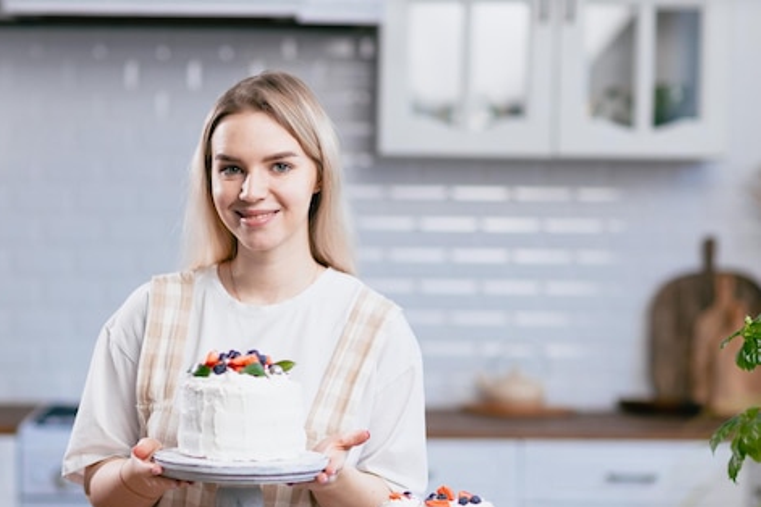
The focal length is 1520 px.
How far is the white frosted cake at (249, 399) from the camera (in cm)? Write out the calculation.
Edges: (178, 407), (305, 407)
Physical span ≈ 18.4 cm
Span in the image = 305 − 178 = 127 px
Depth = focal length × physical span / span in the image = 1520 × 18.4 / 127 = 220.2 cm
